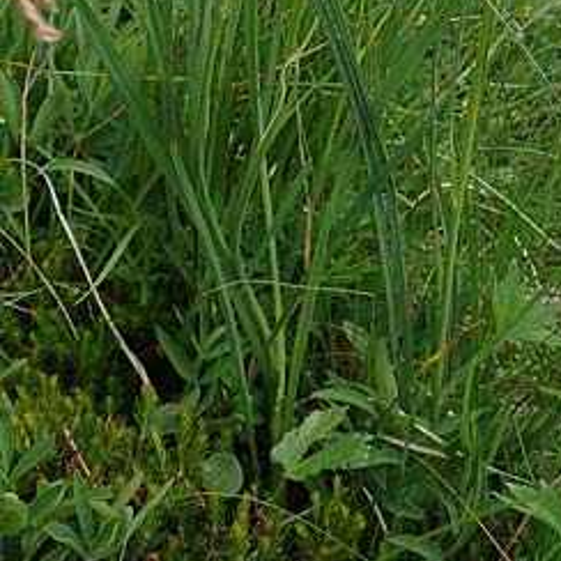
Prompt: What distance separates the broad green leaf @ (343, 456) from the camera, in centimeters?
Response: Approx. 54.6 cm.

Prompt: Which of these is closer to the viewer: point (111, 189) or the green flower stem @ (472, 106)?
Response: The green flower stem @ (472, 106).

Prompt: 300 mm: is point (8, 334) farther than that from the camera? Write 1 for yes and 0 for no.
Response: 1

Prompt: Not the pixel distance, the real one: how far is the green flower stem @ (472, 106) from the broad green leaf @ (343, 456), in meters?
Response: Approx. 0.094 m.

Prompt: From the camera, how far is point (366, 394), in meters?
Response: Approx. 0.583 m.

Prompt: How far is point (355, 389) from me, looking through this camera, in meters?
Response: Approx. 0.580 m.

